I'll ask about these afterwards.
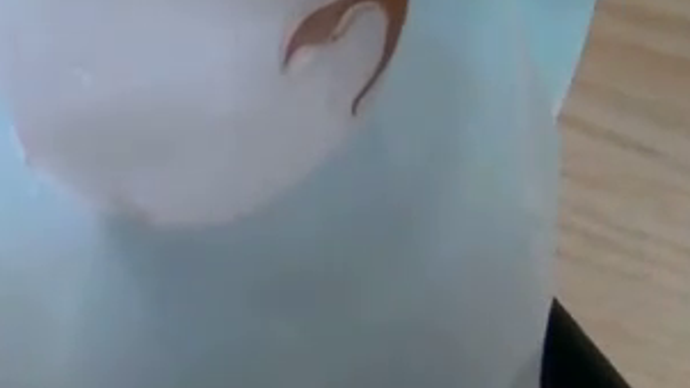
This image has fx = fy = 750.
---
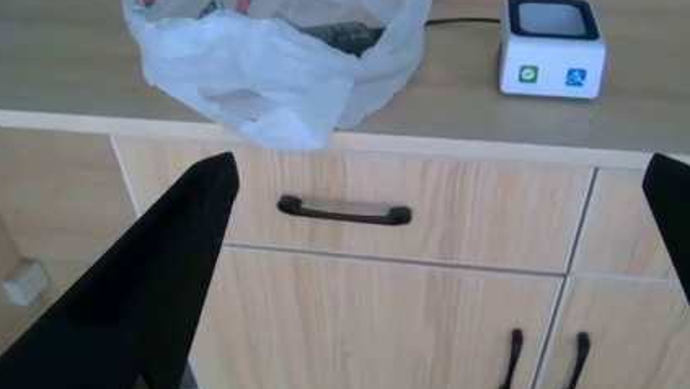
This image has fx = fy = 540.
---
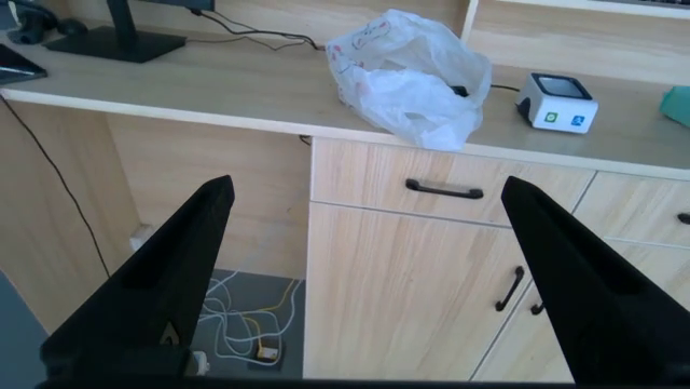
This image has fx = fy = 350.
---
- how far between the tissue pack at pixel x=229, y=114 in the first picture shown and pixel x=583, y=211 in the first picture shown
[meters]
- 0.100m.
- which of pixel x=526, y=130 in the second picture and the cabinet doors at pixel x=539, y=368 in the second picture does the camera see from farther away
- The cabinet doors at pixel x=539, y=368 in the second picture.
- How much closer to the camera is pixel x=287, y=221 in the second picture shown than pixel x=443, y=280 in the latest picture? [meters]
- 0.168m.
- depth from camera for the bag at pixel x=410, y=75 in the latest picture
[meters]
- 0.475m.
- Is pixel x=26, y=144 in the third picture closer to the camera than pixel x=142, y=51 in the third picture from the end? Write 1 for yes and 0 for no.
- 0
